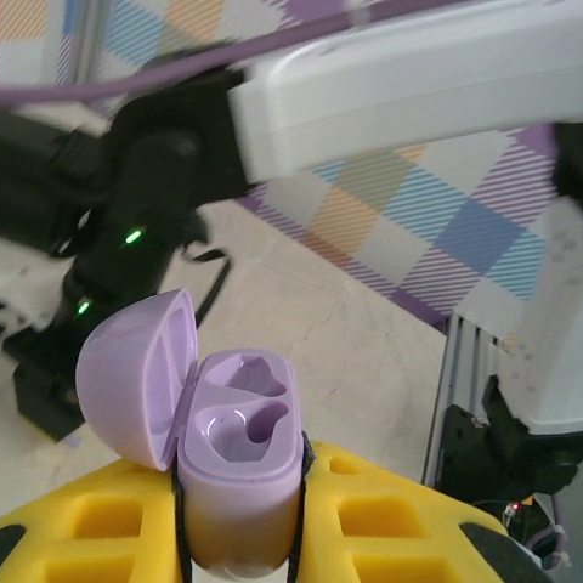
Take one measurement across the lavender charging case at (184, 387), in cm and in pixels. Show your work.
True size: about 4.4 cm
Opposite edges: (124, 310), (294, 528)
Size in pixels = sqrt((294 - 124)^2 + (528 - 310)^2) = 276 px
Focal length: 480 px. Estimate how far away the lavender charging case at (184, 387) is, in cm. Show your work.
Distance = focal length * true size / size in pixels = 480 * 4.4 / 276 = 7.7 cm
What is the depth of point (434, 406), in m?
0.568
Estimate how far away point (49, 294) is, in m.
0.329
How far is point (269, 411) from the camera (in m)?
0.083
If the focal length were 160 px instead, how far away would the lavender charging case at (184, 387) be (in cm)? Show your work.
Distance = focal length * true size / size in pixels = 160 * 4.4 / 276 = 2.6 cm
